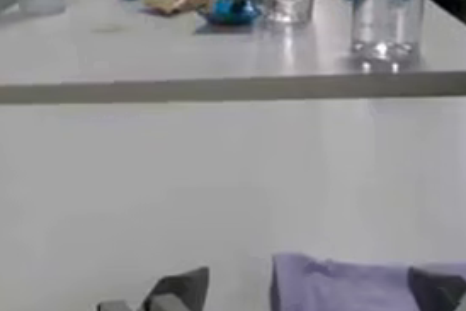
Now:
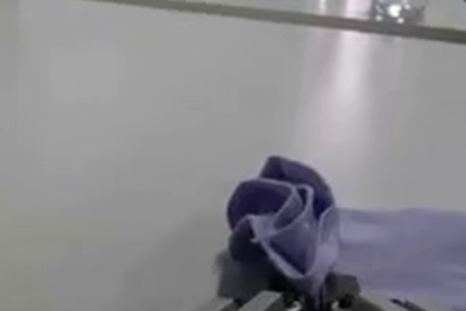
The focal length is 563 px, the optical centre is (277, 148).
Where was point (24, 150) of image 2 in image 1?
out of view
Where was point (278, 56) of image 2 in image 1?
[252, 173]
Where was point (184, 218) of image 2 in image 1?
out of view
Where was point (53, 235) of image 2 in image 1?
out of view
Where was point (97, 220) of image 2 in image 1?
out of view
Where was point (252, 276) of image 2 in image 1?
out of view
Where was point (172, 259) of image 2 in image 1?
out of view
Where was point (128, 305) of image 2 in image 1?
out of view
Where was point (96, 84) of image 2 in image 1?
out of view
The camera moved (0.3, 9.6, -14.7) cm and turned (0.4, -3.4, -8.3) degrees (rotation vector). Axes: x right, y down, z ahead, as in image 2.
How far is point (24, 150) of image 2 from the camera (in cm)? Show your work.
Match in image 1: out of view, so can't triangulate
Estimated depth: about 30.5 cm
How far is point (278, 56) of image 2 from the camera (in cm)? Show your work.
Match in image 1: (252, 173)
Lens distortion: small
Corrected for the turn = (252, 173) rotated by (-0.4, 3.4, 8.3) degrees = (282, 175)
Shift in y = 175 - 56 = 119 px
Pixels from centre = 175 - 148 = 27 px
Depth = (focal length * move down - pixels from centre * move ahead) / shift = (563 * 9.6 - 27 * (-14.7)) / 119 = (5404.8 - (-396.9)) / 119 = 5801.7 / 119 = 48.8 cm
